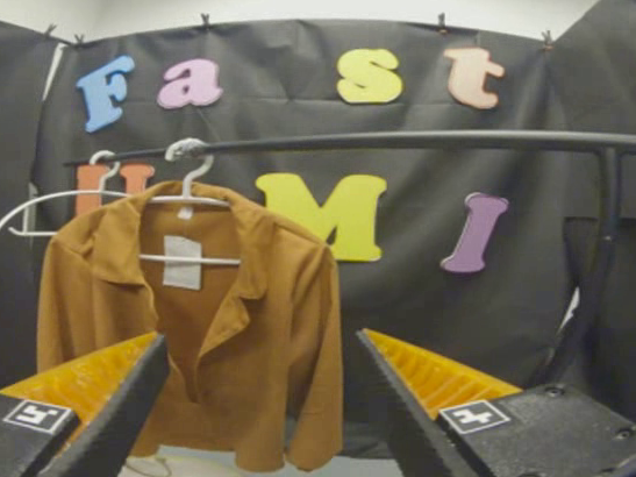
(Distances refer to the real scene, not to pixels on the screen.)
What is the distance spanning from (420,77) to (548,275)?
30.23 inches

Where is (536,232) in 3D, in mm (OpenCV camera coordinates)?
(664, -19, 882)

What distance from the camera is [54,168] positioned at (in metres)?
0.981

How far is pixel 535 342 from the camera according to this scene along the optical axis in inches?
36.28

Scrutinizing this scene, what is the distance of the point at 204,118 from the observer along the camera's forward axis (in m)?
0.969

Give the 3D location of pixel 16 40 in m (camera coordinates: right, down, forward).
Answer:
(-0.984, -0.800, 0.629)

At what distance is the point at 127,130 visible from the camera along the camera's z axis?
0.984 meters

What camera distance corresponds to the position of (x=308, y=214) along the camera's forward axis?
0.996 metres

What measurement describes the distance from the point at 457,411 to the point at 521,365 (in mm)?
1173

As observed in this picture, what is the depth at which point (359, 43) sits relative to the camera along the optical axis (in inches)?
35.09

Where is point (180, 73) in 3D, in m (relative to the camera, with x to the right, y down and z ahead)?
(-0.413, -0.599, 0.939)

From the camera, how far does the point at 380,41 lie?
88.3 cm

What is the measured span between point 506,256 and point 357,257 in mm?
455

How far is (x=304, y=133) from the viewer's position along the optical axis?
3.110ft

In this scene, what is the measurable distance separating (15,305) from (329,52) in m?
1.420

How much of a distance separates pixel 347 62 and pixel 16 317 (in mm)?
1463

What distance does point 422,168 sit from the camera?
927mm

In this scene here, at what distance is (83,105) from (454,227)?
1.333m
